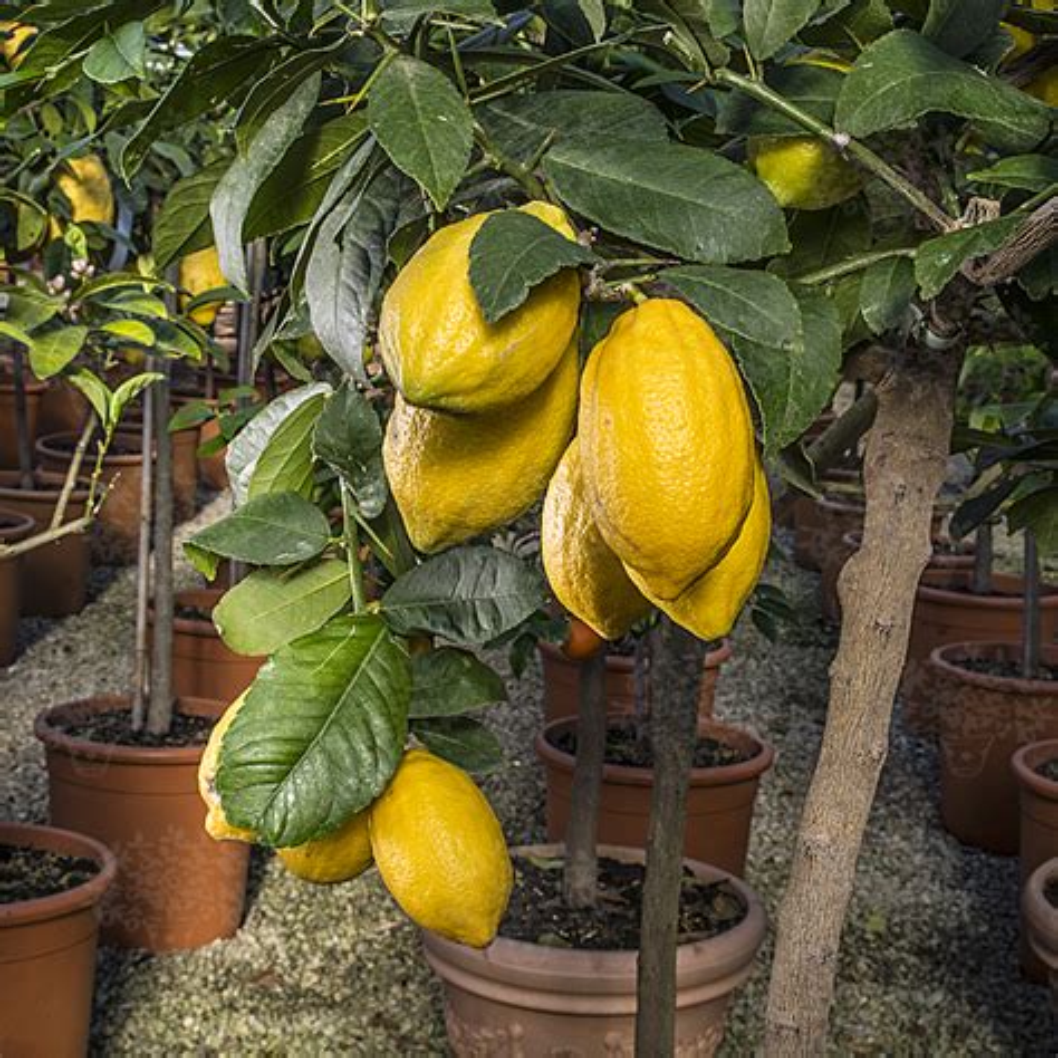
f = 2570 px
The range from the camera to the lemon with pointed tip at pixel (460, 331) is 109.2 cm.
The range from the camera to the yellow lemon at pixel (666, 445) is 110.7 cm.
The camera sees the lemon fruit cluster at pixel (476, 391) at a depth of 110.1 cm.
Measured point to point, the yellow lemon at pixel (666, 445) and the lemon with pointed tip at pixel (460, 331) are 10.1 cm apart.
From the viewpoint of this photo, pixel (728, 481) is 111.5 cm away.
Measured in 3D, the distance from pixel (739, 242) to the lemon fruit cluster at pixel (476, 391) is 13.4 cm.
